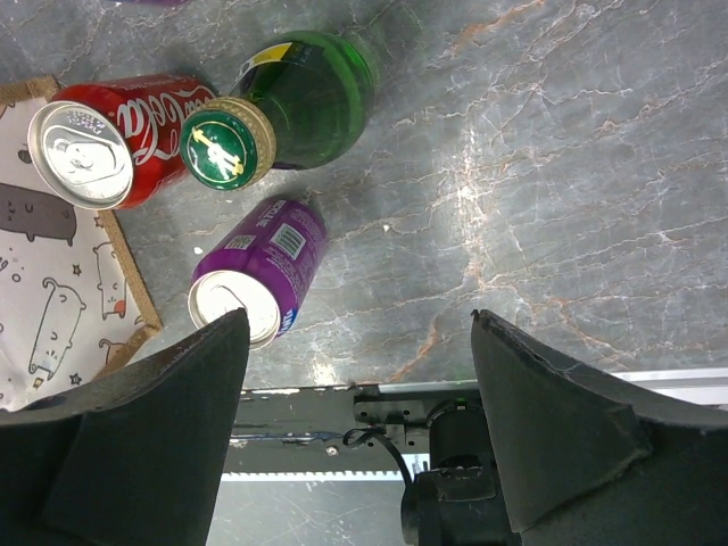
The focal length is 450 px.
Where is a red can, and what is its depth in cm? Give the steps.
Pixel: (105, 137)
Opposite edges: (116, 81), (132, 206)
Size in pixels = √((132 - 116)² + (206 - 81)²) = 126 px
Real size ≈ 6.4 cm
Distance from the camera = focal length × real size / size in pixels = 450 × 6.4 / 126 = 22.9 cm
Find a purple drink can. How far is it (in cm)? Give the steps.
Pixel: (262, 267)
Opposite edges: (213, 249), (307, 291)
Size in pixels = √((307 - 213)² + (291 - 249)²) = 103 px
Real size ≈ 6.1 cm
Distance from the camera = focal length × real size / size in pixels = 450 × 6.1 / 103 = 26.7 cm
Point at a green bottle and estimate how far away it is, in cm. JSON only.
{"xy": [294, 113], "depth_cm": 16.6}
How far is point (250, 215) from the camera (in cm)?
30.6
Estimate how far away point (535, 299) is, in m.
0.35
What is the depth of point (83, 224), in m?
0.33
